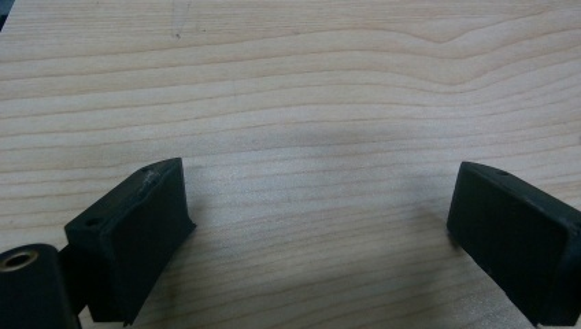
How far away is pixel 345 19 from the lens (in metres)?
0.140

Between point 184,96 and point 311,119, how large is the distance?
0.171 feet

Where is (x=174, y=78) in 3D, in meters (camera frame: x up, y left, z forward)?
(0.036, 0.048, 0.123)

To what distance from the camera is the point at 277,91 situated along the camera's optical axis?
12.1 cm

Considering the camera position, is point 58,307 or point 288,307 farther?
point 288,307

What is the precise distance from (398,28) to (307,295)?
12.3 cm

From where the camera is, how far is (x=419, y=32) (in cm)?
13.7

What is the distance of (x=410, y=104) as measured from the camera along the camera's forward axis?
0.119 m

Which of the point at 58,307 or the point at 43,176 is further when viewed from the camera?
the point at 43,176

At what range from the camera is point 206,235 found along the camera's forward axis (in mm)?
96

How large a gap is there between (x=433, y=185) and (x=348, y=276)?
0.145ft

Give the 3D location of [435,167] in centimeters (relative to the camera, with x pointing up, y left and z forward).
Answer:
(-0.1, -5.3, 10.7)

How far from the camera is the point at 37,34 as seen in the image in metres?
0.133

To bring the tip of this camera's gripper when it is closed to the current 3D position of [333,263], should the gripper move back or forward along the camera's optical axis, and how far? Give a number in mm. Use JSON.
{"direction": "back", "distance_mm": 19}

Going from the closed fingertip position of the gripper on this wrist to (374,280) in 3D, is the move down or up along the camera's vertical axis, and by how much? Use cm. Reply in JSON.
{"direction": "down", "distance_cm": 2.9}

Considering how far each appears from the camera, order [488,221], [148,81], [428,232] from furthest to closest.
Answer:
[148,81]
[428,232]
[488,221]

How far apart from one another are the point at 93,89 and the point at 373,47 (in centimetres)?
12.0

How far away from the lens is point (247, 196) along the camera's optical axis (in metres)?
0.102

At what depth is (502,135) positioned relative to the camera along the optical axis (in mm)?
113

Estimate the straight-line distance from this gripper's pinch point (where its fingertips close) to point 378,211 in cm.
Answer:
2.5

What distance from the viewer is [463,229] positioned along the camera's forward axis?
3.27 inches

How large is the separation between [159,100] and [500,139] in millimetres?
134

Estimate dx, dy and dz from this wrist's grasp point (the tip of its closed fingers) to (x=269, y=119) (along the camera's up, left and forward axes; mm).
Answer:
(24, 18, 3)

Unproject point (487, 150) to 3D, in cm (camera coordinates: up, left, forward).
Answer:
(0.5, -7.4, 11.1)

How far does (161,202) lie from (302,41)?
3.76 inches

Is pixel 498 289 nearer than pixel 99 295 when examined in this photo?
No

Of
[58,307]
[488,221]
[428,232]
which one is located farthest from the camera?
[428,232]
